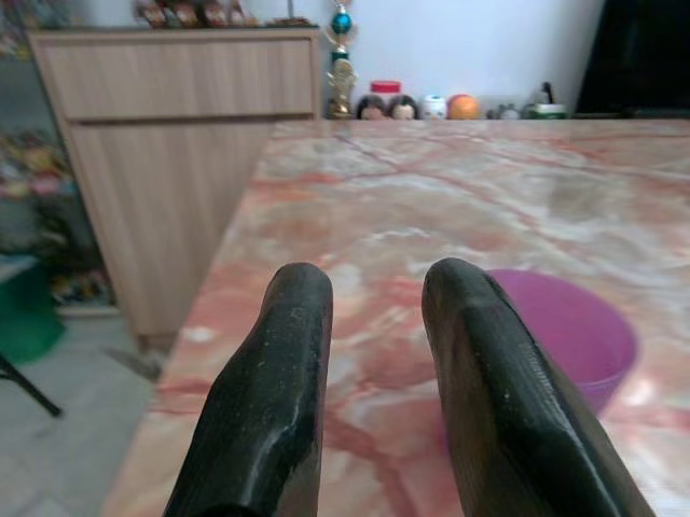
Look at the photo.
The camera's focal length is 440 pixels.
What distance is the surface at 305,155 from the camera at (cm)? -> That's 67 cm.
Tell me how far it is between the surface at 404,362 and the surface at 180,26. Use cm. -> Approximately 94 cm.
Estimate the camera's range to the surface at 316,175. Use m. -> Around 0.59 m.
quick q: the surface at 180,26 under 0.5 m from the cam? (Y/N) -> N
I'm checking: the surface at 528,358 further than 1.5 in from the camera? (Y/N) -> Y
